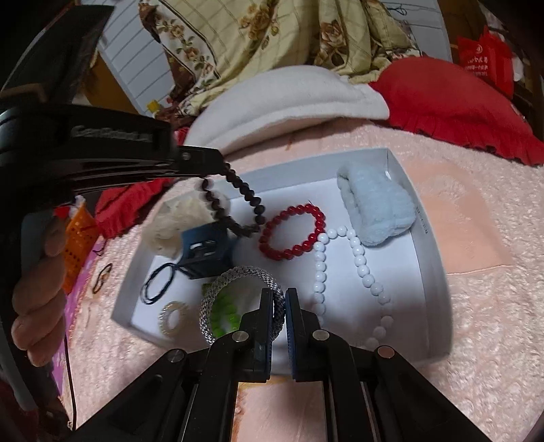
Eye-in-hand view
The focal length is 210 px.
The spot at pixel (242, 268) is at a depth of 0.14m.
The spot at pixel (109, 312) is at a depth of 0.25m.
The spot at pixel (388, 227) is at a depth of 0.14m.
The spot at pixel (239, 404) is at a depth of 0.13m.
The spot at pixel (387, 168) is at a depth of 0.21m.
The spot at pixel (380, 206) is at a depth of 0.15m.
